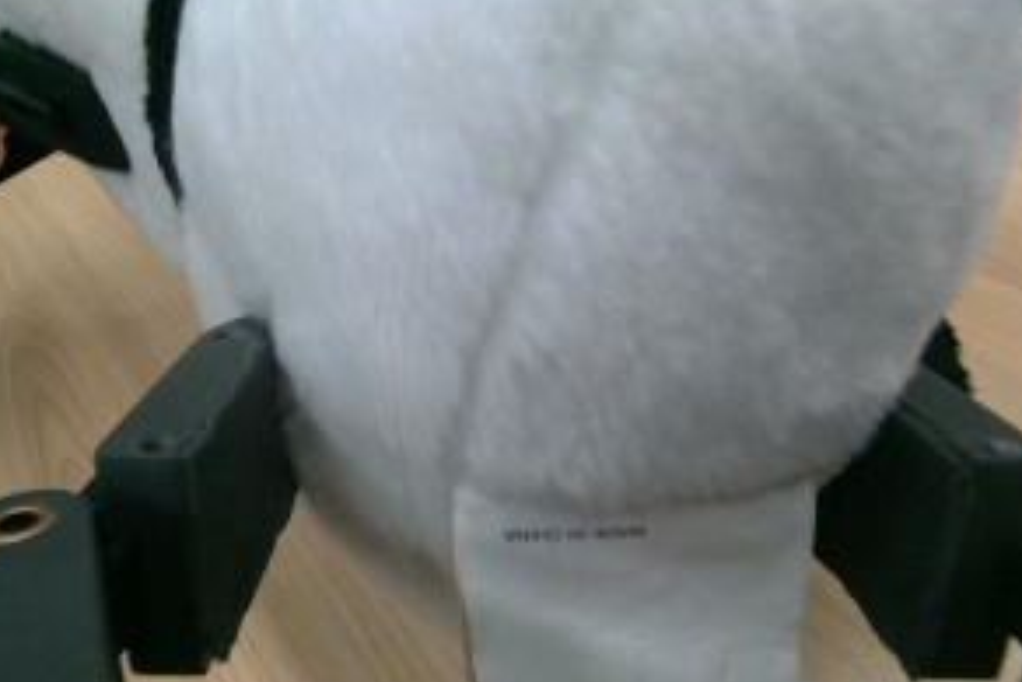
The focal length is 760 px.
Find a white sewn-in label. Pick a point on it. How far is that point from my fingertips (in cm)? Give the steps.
Where the fingertips would meet: at (531, 362), depth: about 11.2 cm
White sewn-in label: at (628, 606), depth: about 7.6 cm
Ahead = object depth - fingertip depth = 7.6 - 11.2 = -3.6 cm
Right of the fingertips: about 0.7 cm
Down from the fingertips: about 2.2 cm
Distance = sqrt(ahead^2 + right^2 + down^2) = sqrt((-3.6)^2 + 0.7^2 + 2.2^2) = 4.3 cm
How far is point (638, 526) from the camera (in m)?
0.074
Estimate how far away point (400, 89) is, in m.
0.082
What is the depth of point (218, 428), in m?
0.074
